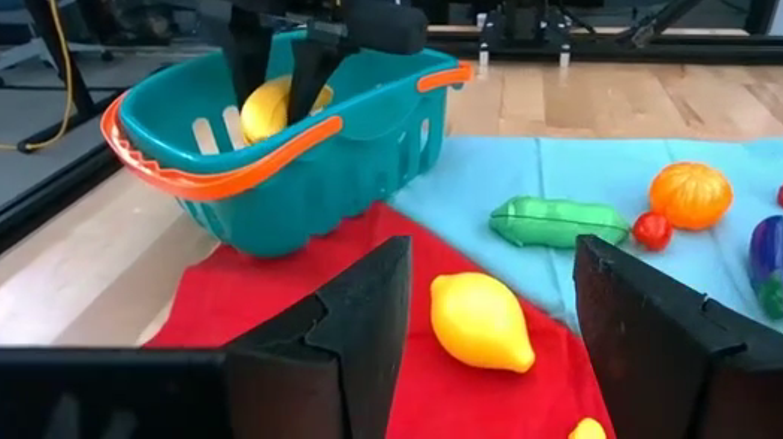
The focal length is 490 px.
Q: would 8.9 in of forward travel leave the gripper short of the yellow lemon near (481,323)
A: No.
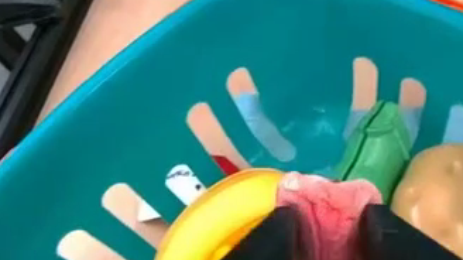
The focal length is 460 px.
Q: would 1.4 in of forward travel leave the gripper short of the yellow lemon near (215,235)
A: Yes.
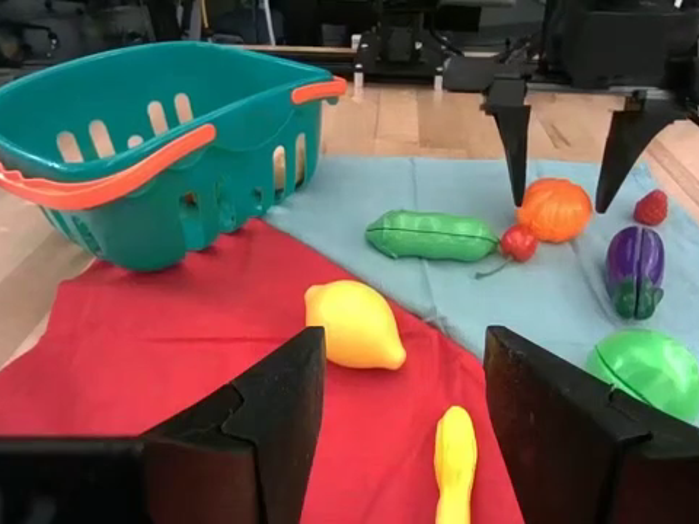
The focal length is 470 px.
Q: would 2.2 in of forward travel leave the gripper short of the lemon near (353,323)
A: Yes.
